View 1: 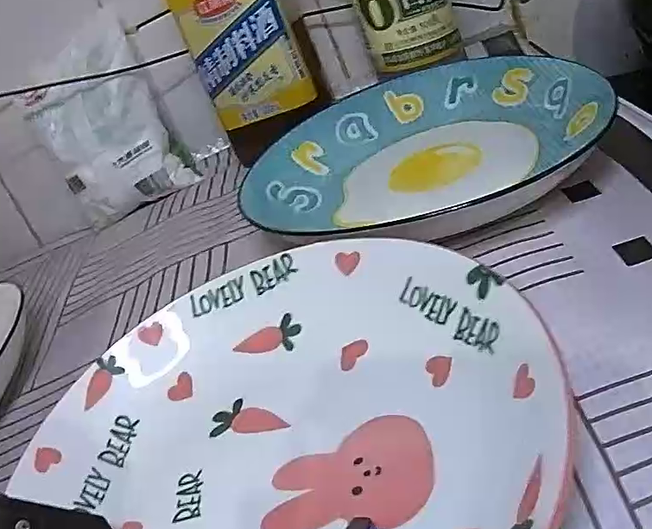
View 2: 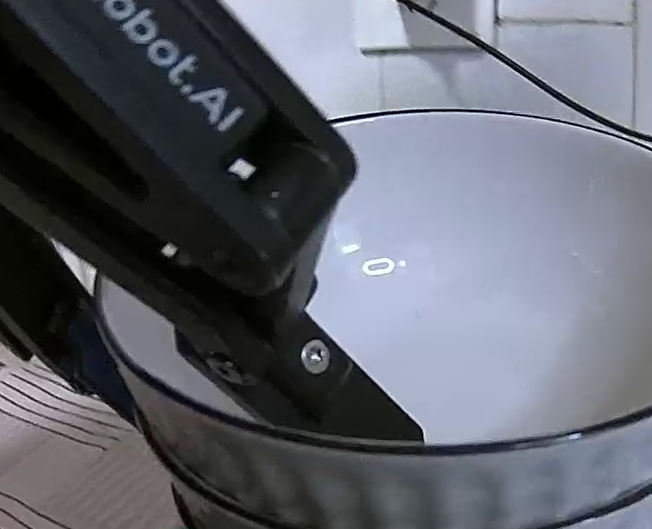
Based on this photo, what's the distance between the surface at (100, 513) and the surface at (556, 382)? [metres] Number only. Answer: 0.250
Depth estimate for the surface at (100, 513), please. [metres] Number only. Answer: 0.287
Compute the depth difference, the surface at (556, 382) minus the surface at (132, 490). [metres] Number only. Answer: -0.184
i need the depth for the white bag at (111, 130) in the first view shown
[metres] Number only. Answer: 0.450
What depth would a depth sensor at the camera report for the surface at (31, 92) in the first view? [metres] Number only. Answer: 0.455
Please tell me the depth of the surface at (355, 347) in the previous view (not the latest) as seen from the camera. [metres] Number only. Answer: 0.227
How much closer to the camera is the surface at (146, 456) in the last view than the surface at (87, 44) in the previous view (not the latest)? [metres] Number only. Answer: 0.110
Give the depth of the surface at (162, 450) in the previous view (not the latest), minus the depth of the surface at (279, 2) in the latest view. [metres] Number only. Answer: -0.174
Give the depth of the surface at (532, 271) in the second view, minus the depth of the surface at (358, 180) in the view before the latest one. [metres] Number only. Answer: -0.221
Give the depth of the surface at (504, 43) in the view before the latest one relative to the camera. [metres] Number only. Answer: 0.461
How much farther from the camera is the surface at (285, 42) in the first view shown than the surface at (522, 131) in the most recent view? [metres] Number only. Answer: 0.272
